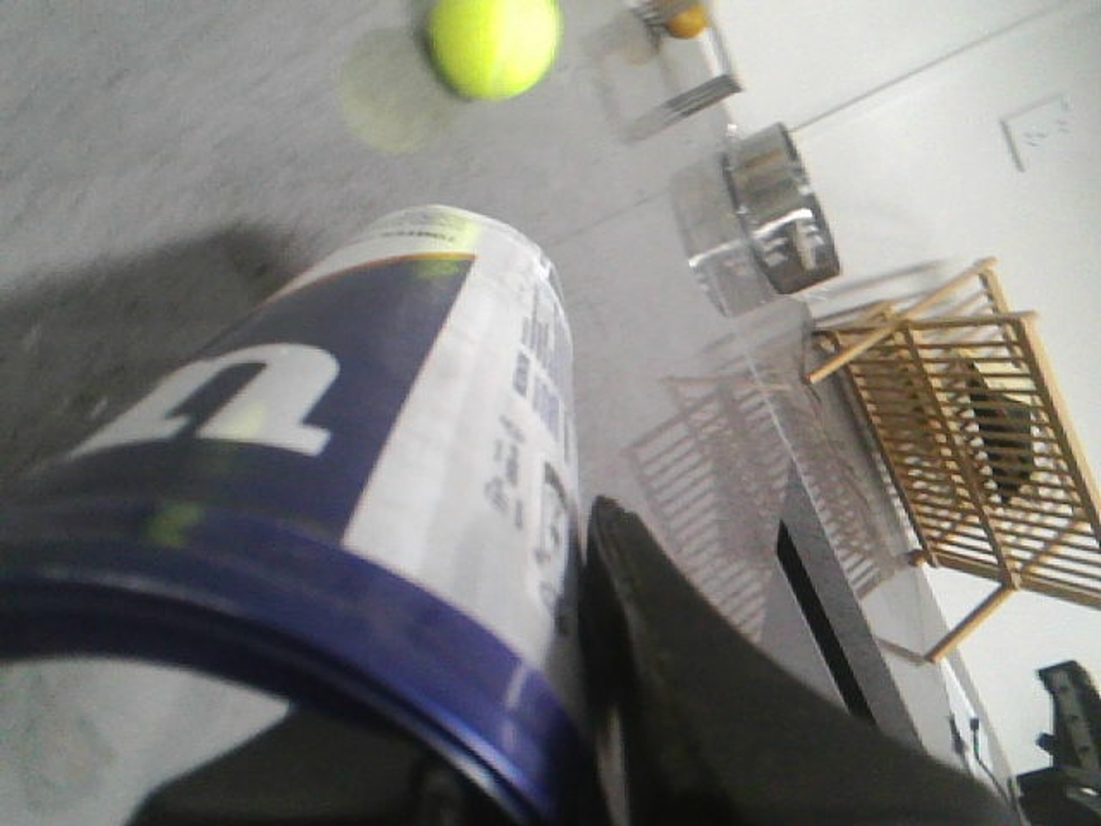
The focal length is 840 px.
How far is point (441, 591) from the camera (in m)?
0.084
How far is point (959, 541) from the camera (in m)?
1.310
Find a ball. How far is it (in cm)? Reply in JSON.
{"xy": [491, 47], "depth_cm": 43.0}
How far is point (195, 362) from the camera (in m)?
0.115
